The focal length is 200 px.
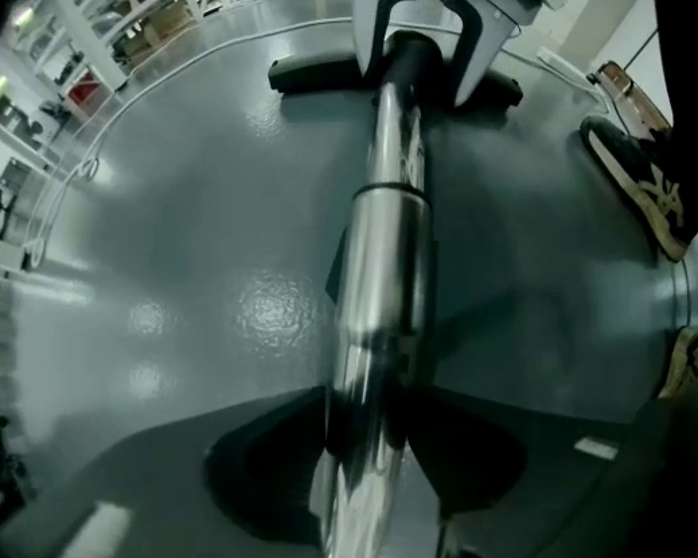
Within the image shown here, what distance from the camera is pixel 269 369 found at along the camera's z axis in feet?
0.36

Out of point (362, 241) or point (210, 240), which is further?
point (210, 240)

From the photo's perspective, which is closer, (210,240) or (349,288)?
(349,288)

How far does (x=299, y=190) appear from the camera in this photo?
5.37 inches

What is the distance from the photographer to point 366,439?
0.07 meters

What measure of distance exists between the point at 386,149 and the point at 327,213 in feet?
0.18

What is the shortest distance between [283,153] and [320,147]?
30mm

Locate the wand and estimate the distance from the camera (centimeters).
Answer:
[388, 246], 8.8 centimeters

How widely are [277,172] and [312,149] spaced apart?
0.03 m

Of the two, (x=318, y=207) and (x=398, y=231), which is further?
(x=318, y=207)

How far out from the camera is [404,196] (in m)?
0.09

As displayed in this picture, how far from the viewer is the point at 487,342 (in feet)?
0.35

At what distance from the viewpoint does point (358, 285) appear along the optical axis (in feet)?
0.28

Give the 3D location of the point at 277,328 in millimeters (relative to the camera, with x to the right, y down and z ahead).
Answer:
(-43, 29, 117)

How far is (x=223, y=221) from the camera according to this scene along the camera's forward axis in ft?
0.44

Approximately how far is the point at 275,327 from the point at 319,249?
55 millimetres

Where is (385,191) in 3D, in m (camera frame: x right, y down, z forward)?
(0.017, -0.042, 0.092)

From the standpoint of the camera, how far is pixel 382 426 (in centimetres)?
7.2
